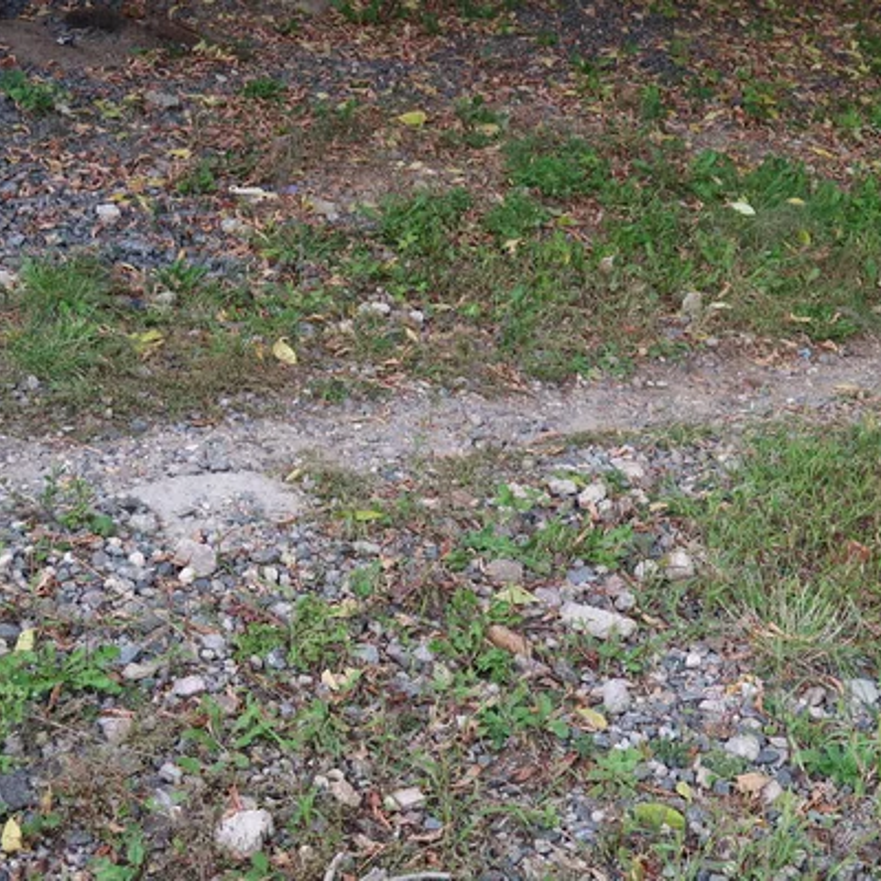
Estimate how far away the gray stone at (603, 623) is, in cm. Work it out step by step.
Edges: (559, 611), (636, 631)
Actual span ≈ 21.8 cm
Span in pixels = √((636 - 559)² + (631 - 611)²) = 80 px
Focal length ≈ 1400 px
Depth = focal length × actual span / span in pixels = 1400 × 21.8 / 80 = 381.5 cm
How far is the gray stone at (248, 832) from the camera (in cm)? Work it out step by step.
Edges: (215, 832), (272, 832)
Actual span ≈ 12.2 cm
Span in pixels = 272 - 215 = 57 px
Depth = focal length × actual span / span in pixels = 1400 × 12.2 / 57 = 299.6 cm
